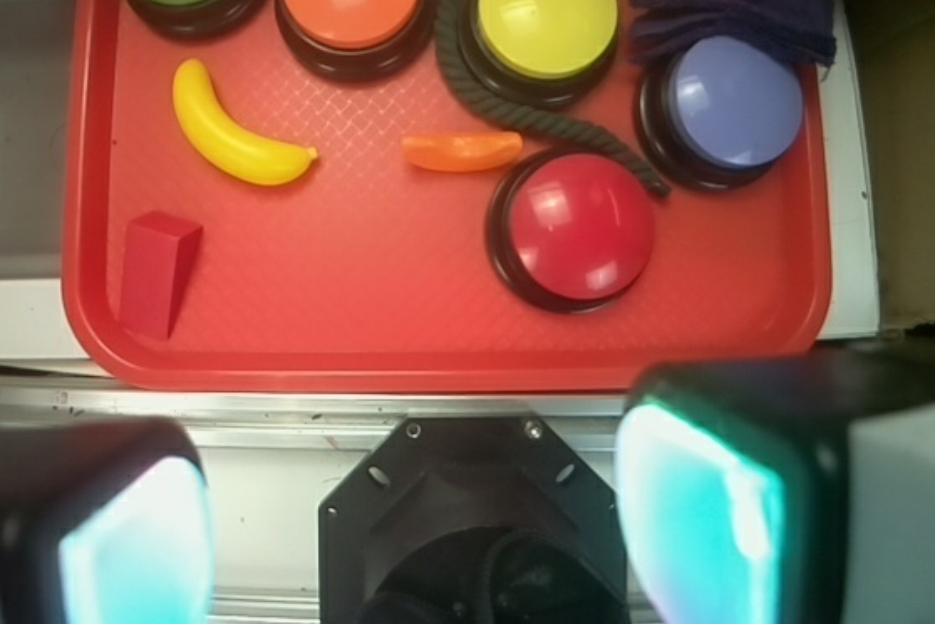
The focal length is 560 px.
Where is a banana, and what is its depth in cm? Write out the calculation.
Position in the image: (240, 145)
Endpoints: (172, 87), (294, 180)
Span in the image = √((294 - 172)² + (180 - 87)²) = 153 px
Actual span ≈ 7.9 cm
Distance = focal length × actual span / span in the image = 560 × 7.9 / 153 = 28.9 cm
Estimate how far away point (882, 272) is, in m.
0.29
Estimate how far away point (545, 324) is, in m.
0.29
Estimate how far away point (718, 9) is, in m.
0.28
